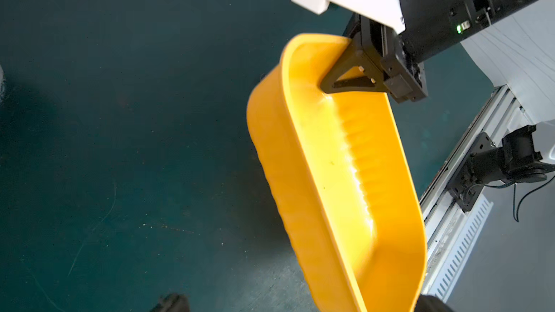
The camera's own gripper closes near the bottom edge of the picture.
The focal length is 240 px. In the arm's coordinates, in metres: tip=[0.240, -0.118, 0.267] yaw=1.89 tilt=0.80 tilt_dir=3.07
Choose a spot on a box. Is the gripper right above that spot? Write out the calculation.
Box: at (334, 188)
Going straight down, the gripper lands at: (234, 260)
Offset right in the picture ~ 0.096 m
Offset up in the picture ~ 0.078 m
Picture right, in the arm's axes = (cos(yaw), sin(yaw)) = (cos(1.89), sin(1.89)) = (-0.314, 0.949)
Picture up, in the arm's axes = (-sin(yaw), cos(yaw)) = (-0.949, -0.314)
Move = offset right * picture right + offset up * picture up = 0.096 * (-0.314, 0.949) + 0.078 * (-0.949, -0.314) = (-0.104, 0.067) m
Target = tip + move = (0.240, -0.118) + (-0.104, 0.067) = (0.136, -0.051) m
Length of the move = sqrt((-0.104)**2 + 0.067**2) = 0.124 m
Lined up (within 0.02 m)? 0.124 >= 0.02, so no
